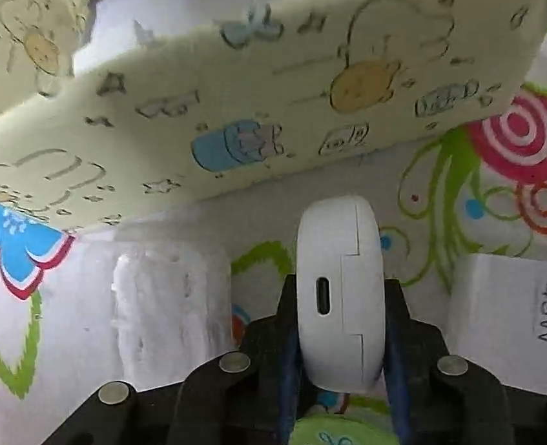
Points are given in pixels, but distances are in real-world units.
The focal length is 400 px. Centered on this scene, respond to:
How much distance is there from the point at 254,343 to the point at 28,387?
16.2 centimetres

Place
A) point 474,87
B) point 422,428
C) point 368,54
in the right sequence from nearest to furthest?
1. point 422,428
2. point 368,54
3. point 474,87

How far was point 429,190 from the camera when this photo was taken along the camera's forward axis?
15.7 cm

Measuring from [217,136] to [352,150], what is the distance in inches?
2.29

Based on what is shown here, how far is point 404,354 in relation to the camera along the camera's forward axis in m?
0.081

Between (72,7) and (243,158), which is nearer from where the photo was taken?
(243,158)

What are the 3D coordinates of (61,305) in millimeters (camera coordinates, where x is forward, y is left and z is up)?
(174, 107, -42)

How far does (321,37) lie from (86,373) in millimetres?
174

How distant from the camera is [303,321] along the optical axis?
90mm

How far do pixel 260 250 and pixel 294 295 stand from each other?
59mm

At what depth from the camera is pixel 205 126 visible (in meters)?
0.103

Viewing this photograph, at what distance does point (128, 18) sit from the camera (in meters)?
0.193

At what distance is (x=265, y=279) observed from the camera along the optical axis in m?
0.161

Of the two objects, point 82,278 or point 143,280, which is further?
point 82,278

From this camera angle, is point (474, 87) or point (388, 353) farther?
point (474, 87)

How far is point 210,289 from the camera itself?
0.147m

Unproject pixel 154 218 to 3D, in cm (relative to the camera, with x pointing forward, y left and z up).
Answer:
(17.4, 5.4, 0.1)

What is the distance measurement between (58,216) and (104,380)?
0.256ft

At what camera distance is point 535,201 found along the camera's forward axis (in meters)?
0.147

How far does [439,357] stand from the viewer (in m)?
0.079

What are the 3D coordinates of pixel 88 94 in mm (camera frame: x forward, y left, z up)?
(79, 42, 27)

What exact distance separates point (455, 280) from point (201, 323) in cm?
9.8

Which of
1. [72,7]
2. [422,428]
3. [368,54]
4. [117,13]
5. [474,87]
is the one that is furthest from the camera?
[117,13]
